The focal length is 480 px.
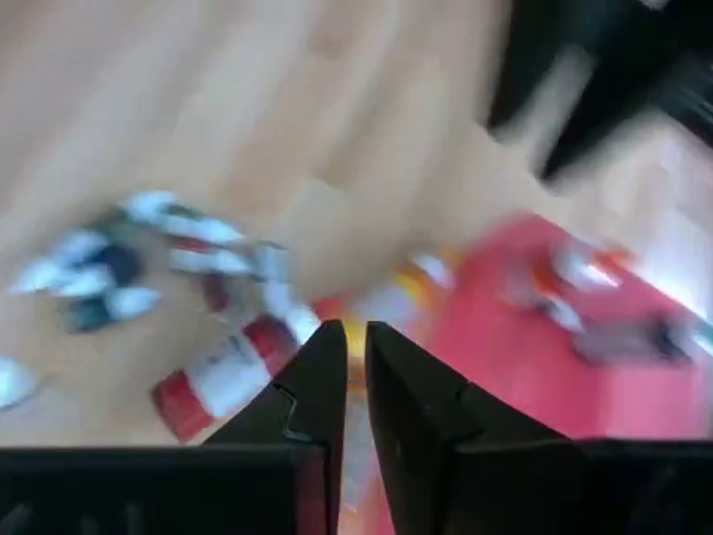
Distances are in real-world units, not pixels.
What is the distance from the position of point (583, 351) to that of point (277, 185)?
270mm

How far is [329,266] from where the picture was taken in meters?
0.329

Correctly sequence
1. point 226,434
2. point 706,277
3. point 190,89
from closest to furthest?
point 226,434, point 190,89, point 706,277

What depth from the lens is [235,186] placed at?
313mm

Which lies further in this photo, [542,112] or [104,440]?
[542,112]

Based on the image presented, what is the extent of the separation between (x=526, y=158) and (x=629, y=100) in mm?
269

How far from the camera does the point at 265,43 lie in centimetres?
34.4

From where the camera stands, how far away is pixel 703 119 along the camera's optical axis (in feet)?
1.716

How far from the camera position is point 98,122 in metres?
0.285

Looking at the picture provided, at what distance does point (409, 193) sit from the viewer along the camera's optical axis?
0.369 meters

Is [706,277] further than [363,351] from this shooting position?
Yes

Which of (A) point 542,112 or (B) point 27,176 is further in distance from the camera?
(A) point 542,112

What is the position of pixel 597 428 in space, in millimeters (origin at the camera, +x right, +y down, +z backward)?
(190, 127, -396)

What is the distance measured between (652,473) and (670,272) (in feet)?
1.677

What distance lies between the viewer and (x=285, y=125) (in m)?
0.337

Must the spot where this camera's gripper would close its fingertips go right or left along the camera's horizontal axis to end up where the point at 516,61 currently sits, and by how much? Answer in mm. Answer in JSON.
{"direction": "right", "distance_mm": 47}

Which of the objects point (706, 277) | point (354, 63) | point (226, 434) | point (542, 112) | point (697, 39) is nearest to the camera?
point (226, 434)

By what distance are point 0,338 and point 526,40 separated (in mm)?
278

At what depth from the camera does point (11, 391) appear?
0.239m

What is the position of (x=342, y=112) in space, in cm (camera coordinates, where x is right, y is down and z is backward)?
(-1.1, -11.5, -35.9)

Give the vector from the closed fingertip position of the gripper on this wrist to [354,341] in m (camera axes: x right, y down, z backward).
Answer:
(-0.004, 0.026, -0.182)

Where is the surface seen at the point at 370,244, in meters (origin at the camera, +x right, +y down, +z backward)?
(0.009, -0.016, -0.346)

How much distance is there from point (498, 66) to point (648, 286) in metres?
0.257

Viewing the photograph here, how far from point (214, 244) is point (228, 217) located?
0.088 ft

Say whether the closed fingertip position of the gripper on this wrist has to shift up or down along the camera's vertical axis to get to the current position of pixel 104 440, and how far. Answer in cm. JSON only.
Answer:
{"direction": "down", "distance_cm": 7.6}

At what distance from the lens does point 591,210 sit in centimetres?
44.5

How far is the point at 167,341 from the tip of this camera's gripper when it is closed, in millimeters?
203
